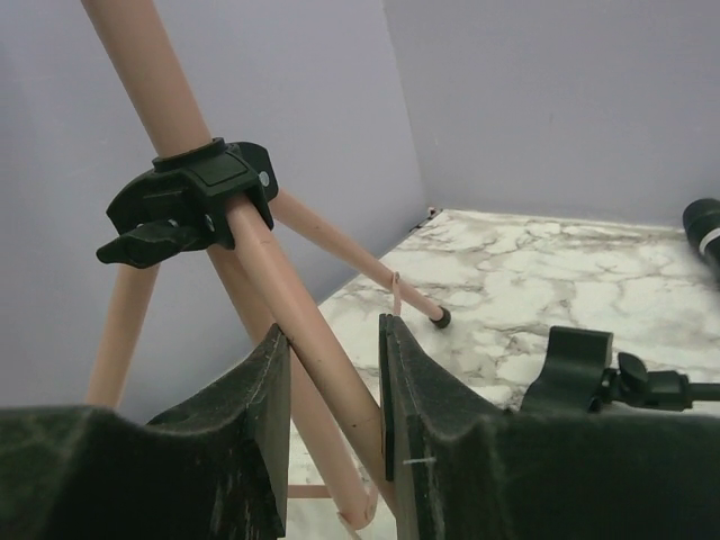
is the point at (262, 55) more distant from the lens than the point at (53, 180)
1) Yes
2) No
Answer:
1
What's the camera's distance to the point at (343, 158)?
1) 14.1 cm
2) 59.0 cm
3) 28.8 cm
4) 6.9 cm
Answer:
2
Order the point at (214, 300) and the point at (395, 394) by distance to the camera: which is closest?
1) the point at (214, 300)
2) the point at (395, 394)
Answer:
2
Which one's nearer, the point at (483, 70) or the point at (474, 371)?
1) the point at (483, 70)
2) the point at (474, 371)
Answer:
2
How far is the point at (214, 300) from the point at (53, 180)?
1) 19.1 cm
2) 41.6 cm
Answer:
1
